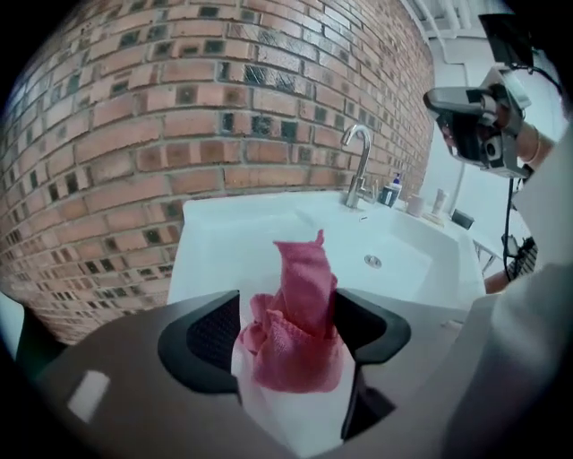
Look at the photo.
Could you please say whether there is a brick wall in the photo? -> Yes, there is.
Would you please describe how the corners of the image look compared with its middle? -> The corners are dark, while the middle is much brighter.
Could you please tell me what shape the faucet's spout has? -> The spout is curved like an upside-down hook.
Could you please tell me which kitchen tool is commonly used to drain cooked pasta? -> A colander.
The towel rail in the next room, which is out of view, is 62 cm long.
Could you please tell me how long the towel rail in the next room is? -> The towel rail in the next room is 62 cm long.
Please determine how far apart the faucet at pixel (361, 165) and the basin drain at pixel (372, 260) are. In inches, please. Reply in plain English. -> Looks like 12.3 inches.
